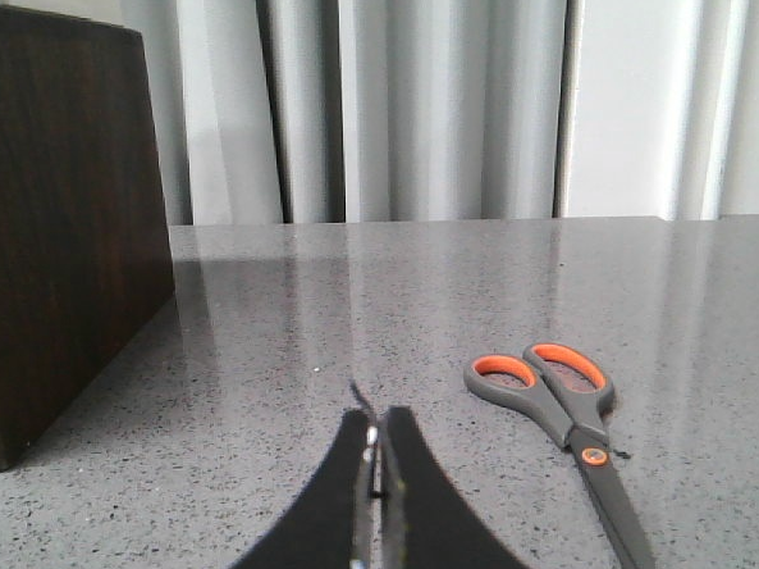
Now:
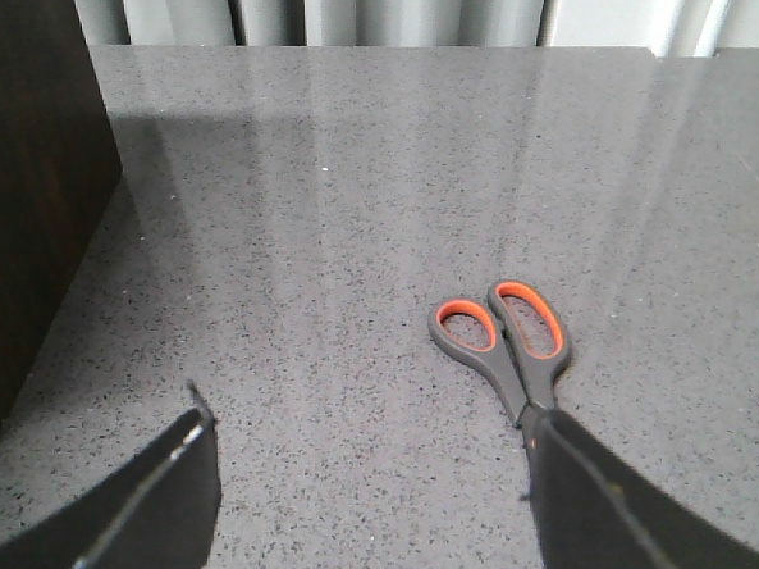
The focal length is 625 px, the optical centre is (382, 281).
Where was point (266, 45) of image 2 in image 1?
[311, 223]
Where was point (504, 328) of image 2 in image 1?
[543, 374]
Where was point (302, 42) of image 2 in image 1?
[342, 221]
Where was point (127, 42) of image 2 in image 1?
[190, 224]
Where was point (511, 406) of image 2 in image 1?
[556, 429]
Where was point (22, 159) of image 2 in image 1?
[95, 220]
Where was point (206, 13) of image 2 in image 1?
[261, 197]
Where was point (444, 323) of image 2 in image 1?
[480, 374]
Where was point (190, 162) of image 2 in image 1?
[236, 285]
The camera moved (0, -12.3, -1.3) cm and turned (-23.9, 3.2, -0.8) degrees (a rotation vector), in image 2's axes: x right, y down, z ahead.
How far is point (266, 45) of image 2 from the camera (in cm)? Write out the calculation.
In image 1: (311, 223)
Lens distortion: small
Corrected for the turn = (311, 223) rotated by (23.9, -3.2, 0.8) degrees = (265, -72)
Parallax in y = -72 - 45 = -117 px
Pixels from centre = -72 - 281 = -353 px
Depth = (focal length × move down - pixels from centre × move ahead) / parallax = (625 × (-12.3) - (-353) × (-1.3)) / (-117) = (-7687.5 - 458.9) / (-117) = -8146.4 / (-117) = 69.6 cm
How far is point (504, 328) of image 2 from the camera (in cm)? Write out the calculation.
In image 1: (543, 374)
Lens distortion: small
Corrected for the turn = (543, 374) rotated by (23.9, -3.2, 0.8) degrees = (510, 111)
Parallax in y = 111 - 328 = -217 px
Pixels from centre = 111 - 281 = -170 px
Depth = (focal length × move down - pixels from centre × move ahead) / parallax = (625 × (-12.3) - (-170) × (-1.3)) / (-217) = (-7687.5 - 221) / (-217) = -7908.5 / (-217) = 36.4 cm
